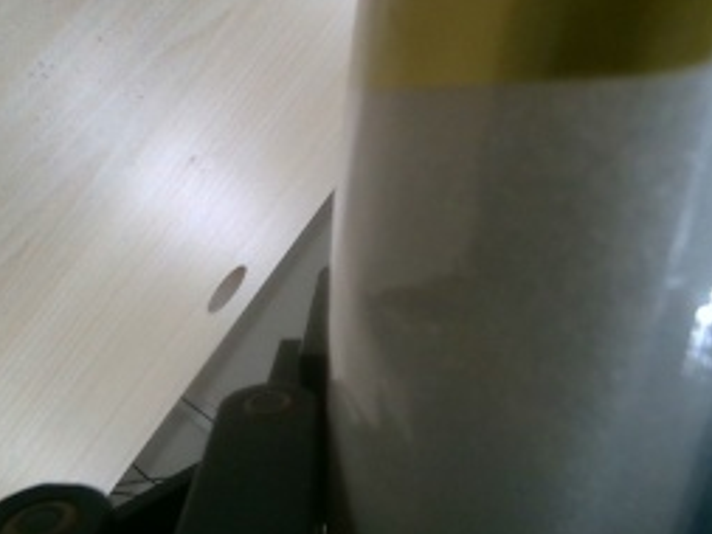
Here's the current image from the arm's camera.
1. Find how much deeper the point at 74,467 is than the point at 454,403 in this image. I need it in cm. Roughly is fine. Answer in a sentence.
The camera's distance to the point at 74,467 is greater than its distance to the point at 454,403 by 41 cm.
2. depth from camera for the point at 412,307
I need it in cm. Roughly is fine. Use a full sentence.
The distance from the camera to the point at 412,307 comes out to 6 cm.
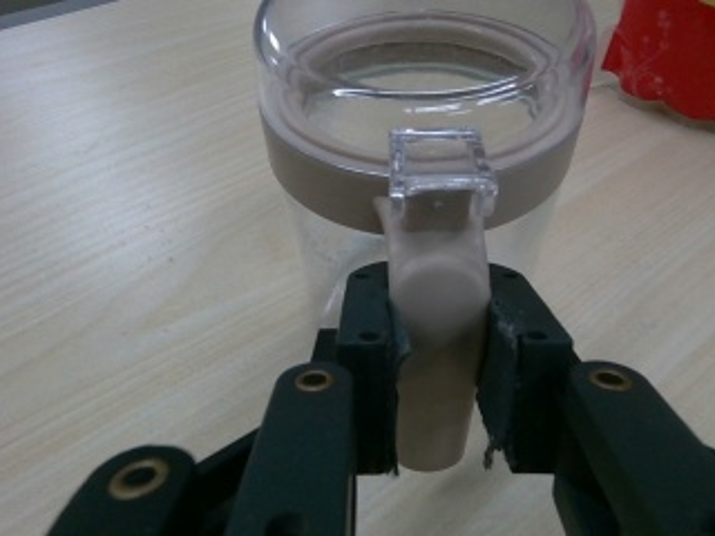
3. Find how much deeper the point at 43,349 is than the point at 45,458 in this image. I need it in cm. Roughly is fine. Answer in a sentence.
The camera's distance to the point at 43,349 is greater than its distance to the point at 45,458 by 3 cm.
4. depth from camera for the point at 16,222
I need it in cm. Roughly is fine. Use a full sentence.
The distance from the camera to the point at 16,222 comes out to 25 cm.
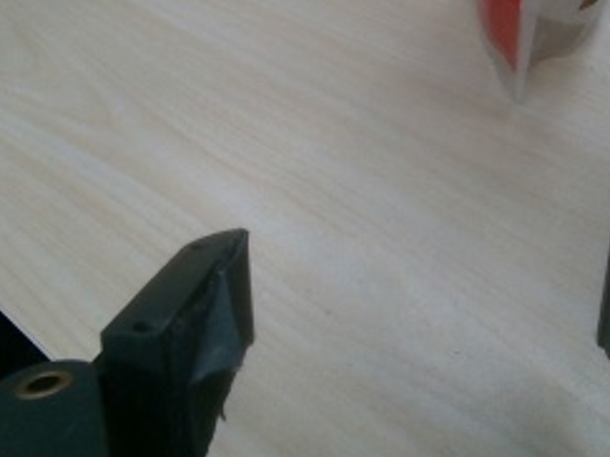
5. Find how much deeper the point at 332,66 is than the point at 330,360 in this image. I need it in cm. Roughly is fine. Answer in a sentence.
The camera's distance to the point at 332,66 is greater than its distance to the point at 330,360 by 6 cm.
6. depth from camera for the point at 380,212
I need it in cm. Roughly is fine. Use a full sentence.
The distance from the camera to the point at 380,212 comes out to 16 cm.
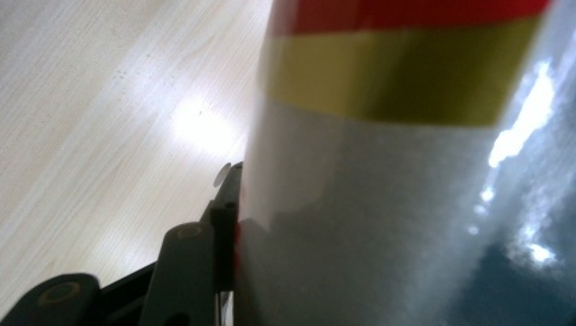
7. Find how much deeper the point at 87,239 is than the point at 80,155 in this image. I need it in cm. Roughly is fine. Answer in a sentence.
The camera's distance to the point at 87,239 is greater than its distance to the point at 80,155 by 6 cm.
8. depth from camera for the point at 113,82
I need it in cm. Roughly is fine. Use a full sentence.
The distance from the camera to the point at 113,82 comes out to 20 cm.
